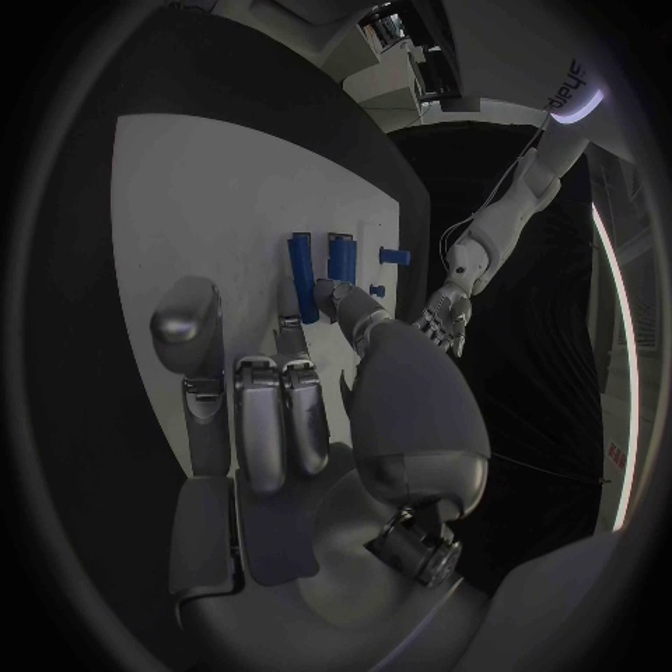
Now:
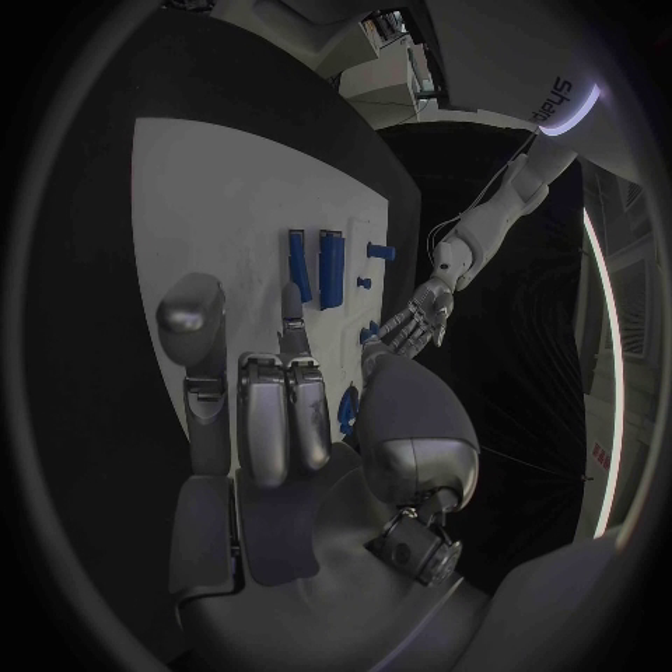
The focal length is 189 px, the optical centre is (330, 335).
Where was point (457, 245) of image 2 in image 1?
[471, 247]
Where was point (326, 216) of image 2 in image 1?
[335, 218]
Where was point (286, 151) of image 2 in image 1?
[288, 147]
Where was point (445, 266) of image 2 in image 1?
[461, 270]
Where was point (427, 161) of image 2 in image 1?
[434, 164]
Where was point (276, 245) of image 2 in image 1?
[279, 250]
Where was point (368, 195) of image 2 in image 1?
[378, 196]
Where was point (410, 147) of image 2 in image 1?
[416, 151]
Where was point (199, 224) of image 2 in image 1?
[189, 228]
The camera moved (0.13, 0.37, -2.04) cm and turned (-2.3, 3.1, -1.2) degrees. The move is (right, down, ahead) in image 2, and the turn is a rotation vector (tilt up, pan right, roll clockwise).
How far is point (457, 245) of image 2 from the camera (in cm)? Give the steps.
In image 1: (471, 247)
Lens distortion: too large to triangulate
Estimated depth ≈ 35.2 cm
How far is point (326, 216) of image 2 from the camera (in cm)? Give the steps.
In image 1: (335, 218)
Lens distortion: too large to triangulate
Estimated depth ≈ 19.7 cm
